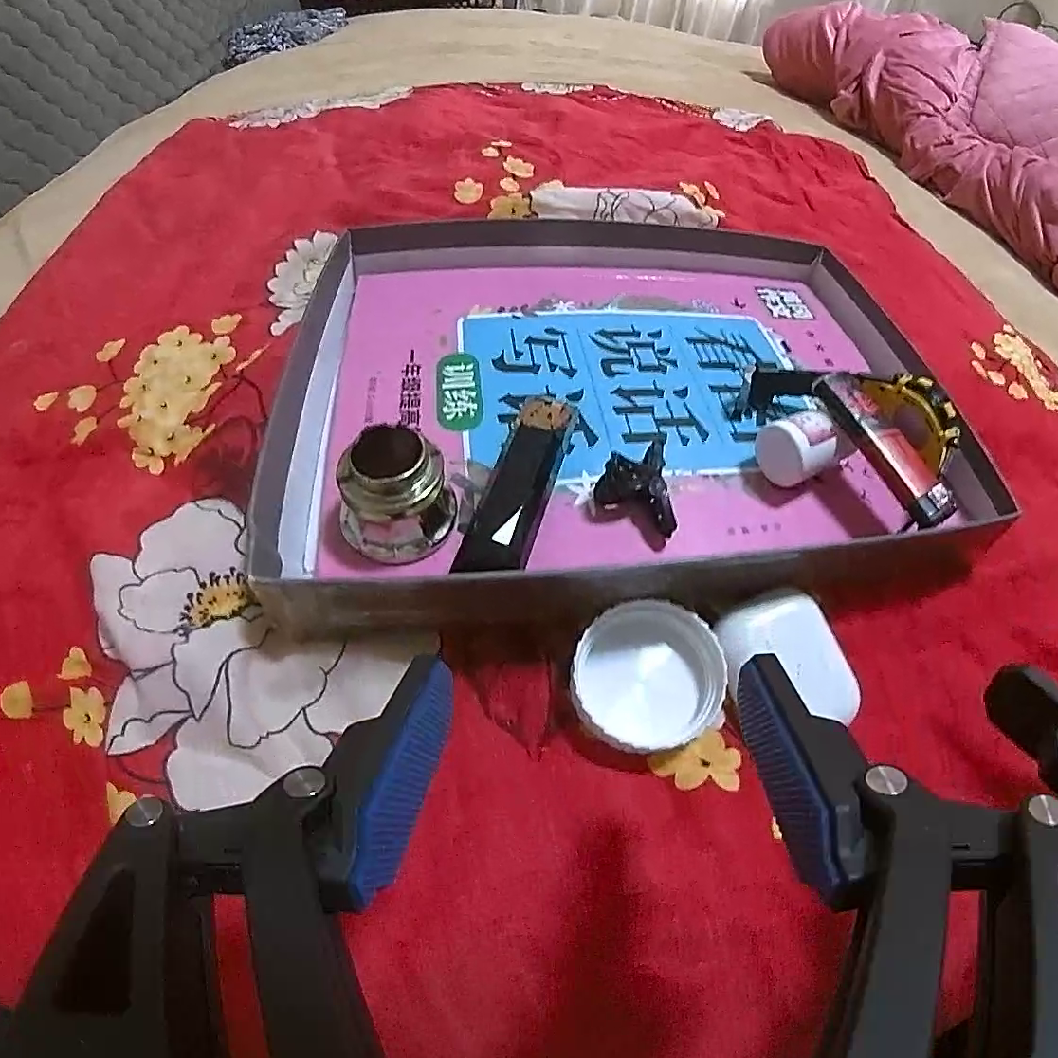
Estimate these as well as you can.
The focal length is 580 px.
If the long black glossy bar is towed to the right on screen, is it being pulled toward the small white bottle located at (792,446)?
yes
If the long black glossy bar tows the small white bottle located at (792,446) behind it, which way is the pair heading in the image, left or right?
left
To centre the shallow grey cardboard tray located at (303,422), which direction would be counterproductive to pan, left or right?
right
